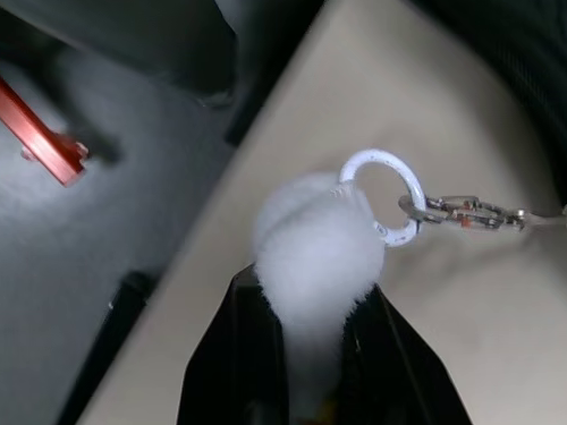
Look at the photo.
Say whether pixel (445, 396) sits closer to the lens than pixel (381, 64) does. Write 1 for yes and 0 for no. Answer: 1
Tell me the distance from the viewpoint to the white pompom seen at (316, 251). Give it in cm. Answer: About 7.1 cm
Compare the depth of pixel (481, 150) and pixel (312, 193). Which is farther? Answer: Pixel (481, 150)
How far back from the lens is pixel (257, 252), in cm? Answer: About 7.9 cm
